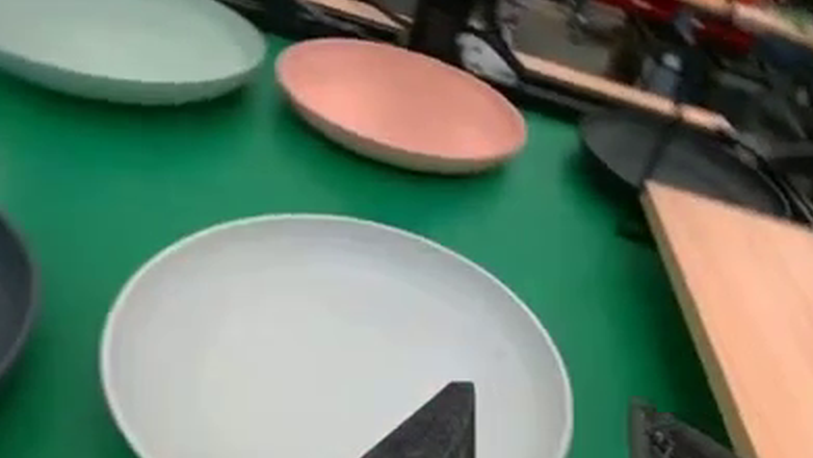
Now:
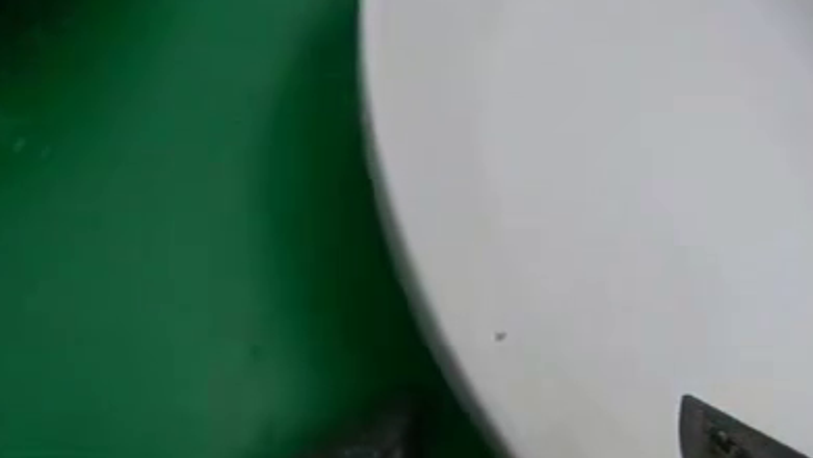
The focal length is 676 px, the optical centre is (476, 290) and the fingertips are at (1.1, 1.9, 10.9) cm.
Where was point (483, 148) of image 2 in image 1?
[212, 405]
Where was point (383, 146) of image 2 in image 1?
[130, 438]
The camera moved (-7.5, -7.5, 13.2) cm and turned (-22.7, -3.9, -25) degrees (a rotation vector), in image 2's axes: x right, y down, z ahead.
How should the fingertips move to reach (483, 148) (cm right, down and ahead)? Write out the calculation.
Same point in image 1: (212, 405)
Lens distortion: small
Corrected for the turn = (212, 405) rotated by (22.7, 3.9, 25) degrees = (288, 26)
Shift in x = 288 − 483 = -195 px
Pixels from centre = 288 − 476 = -188 px
Depth = (focal length × move right − pixels from centre × move ahead) ÷ shift = (676 × (-7.5) − (-188) × 13.2) ÷ (-195) = (-5070 − (-2481.6)) ÷ (-195) = -2588.4 ÷ (-195) = 13.3 cm
Right of the camera = (x − centre x) × depth ÷ focal length = (483 − 476) × 13.3 ÷ 676 = 0.1 cm
Down from the camera = (y − centre y) × depth ÷ focal length = (148 − 290) × 13.3 ÷ 676 = -2.8 cm
Offset = (right, down, depth) − fingertips = (0.1, -2.8, 13.3) − (1.1, 1.9, 10.9) = (-1.0, -4.7, 2.4) cm
Would the fingertips close on that exact spot? no
